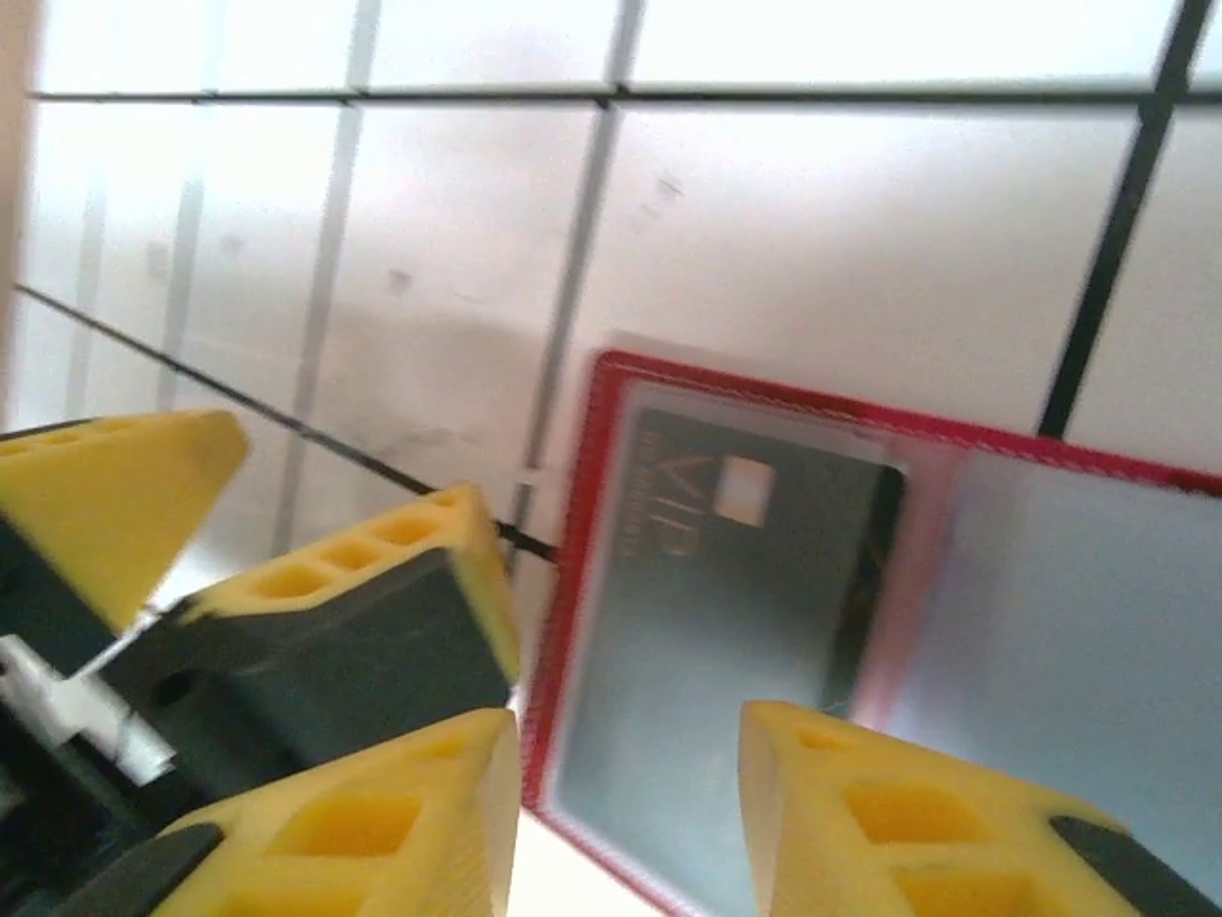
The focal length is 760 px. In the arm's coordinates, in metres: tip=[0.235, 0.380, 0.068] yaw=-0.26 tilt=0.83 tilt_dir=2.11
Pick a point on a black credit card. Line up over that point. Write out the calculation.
Black credit card: at (755, 554)
Where the gripper would land: (801, 678)
Offset right in the image ≈ -0.008 m
Offset up in the image ≈ 0.022 m
Image right, in the arm's axes = (cos(yaw), sin(yaw)) = (cos(-0.26), sin(-0.26)) = (0.966, -0.257)
Image up, in the arm's axes = (-sin(yaw), cos(yaw)) = (0.257, 0.966)
Move = offset right · image right + offset up · image up = -0.008 · (0.966, -0.257) + 0.022 · (0.257, 0.966) = (-0.002, 0.023) m
Target = tip + move = (0.235, 0.380) + (-0.002, 0.023) = (0.233, 0.403) m
Distance to move = √((-0.002)² + 0.023²) = 0.023 m
Lined up before the move (within 0.02 m)? 0.023 ≥ 0.02, so no
